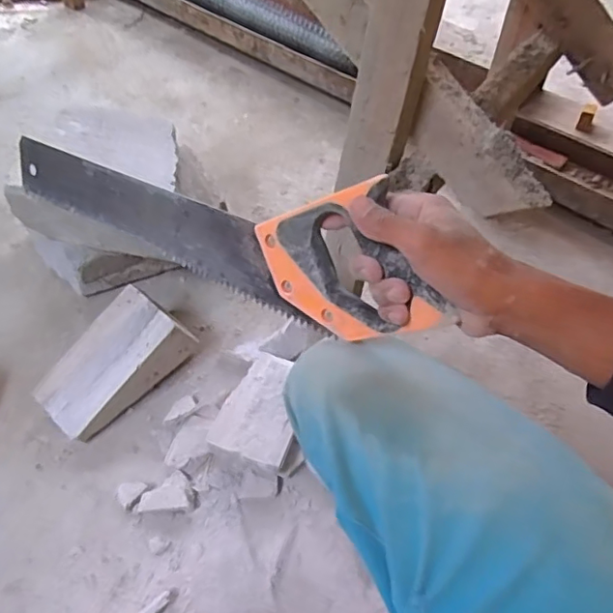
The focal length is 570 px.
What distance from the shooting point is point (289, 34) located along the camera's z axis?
4.110 ft

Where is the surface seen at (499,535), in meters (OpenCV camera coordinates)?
(0.132, 0.156, 0.393)

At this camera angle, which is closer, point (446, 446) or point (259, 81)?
point (446, 446)

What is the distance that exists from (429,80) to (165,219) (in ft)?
0.920

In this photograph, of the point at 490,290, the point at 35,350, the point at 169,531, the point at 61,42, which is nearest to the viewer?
the point at 490,290

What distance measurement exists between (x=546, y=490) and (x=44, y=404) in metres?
0.636

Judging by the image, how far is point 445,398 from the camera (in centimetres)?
42.6

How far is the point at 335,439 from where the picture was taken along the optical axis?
16.92 inches

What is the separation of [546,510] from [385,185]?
24.9 cm

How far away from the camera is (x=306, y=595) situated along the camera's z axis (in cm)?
65.9

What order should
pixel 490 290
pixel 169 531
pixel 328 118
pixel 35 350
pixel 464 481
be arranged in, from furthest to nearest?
pixel 328 118
pixel 35 350
pixel 169 531
pixel 464 481
pixel 490 290

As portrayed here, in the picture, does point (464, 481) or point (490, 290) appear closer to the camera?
point (490, 290)

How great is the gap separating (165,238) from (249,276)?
0.347ft

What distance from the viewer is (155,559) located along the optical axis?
0.675m

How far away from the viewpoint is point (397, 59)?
0.500 m

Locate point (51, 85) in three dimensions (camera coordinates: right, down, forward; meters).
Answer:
(-0.560, -0.486, 1.263)

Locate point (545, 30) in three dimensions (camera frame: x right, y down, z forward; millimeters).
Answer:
(306, -353, 733)

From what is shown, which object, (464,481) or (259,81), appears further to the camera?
(259,81)

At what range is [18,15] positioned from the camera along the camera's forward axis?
146.1 centimetres

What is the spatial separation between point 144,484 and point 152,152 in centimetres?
45.2

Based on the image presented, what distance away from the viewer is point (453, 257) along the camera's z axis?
35.2cm

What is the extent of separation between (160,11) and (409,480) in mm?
1394

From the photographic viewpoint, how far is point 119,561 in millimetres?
673
